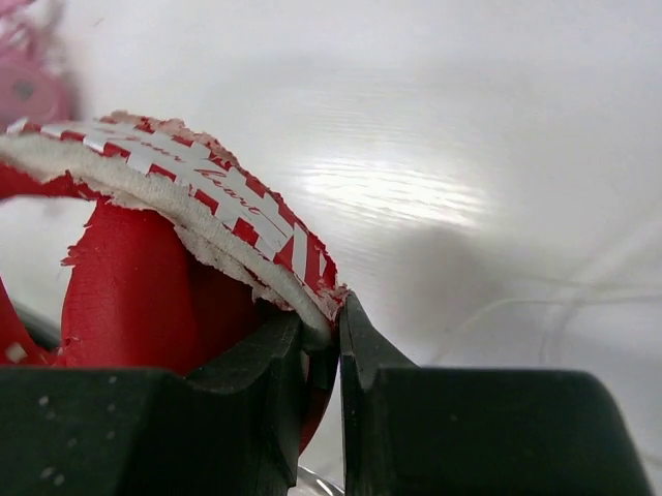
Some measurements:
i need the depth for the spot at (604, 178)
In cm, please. Roughly 21.7 cm from the viewpoint.
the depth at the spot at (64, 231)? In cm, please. The depth is 46.0 cm.
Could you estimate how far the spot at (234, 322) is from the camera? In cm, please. About 11.7 cm.
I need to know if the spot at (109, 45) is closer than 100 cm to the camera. yes
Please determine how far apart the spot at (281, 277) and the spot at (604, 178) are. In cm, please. Around 19.9 cm.
